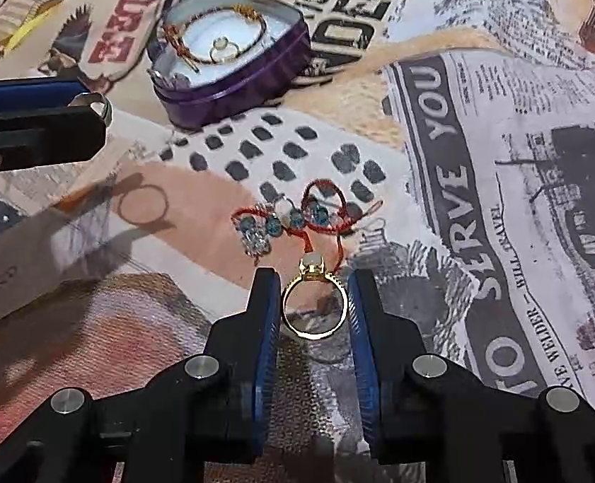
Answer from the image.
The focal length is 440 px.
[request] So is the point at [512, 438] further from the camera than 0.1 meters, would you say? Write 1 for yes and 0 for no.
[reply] 0
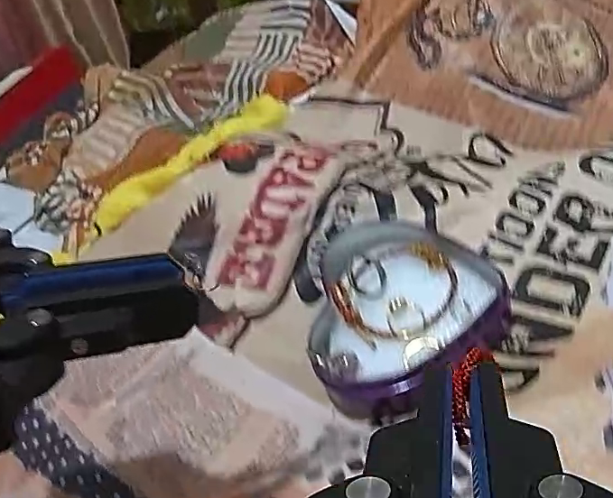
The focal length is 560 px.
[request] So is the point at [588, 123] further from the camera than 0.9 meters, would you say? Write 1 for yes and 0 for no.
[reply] 0
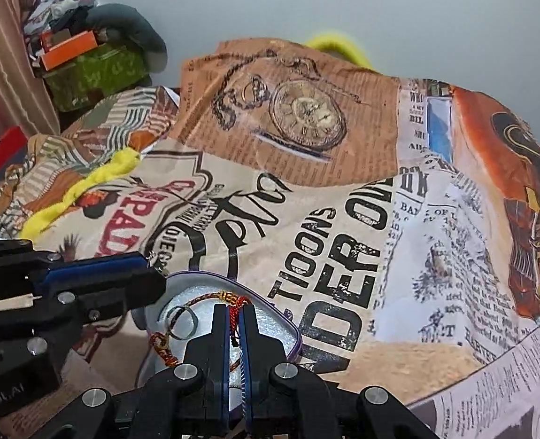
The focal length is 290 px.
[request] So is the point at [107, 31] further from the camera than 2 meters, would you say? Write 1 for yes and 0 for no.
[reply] 0
